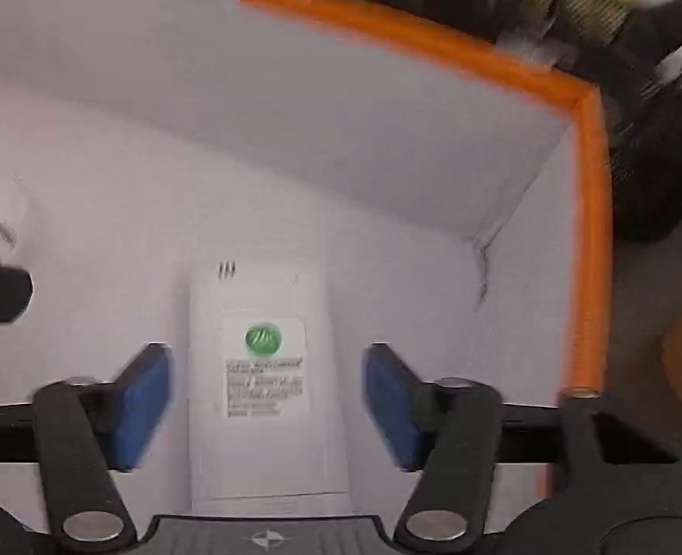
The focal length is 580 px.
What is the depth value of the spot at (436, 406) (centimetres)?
Somewhere near 9.7 cm.
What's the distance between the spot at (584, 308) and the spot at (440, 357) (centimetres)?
roughly 10.3 cm
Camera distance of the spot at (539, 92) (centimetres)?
19.6 cm, roughly.
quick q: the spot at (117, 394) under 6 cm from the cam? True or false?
false
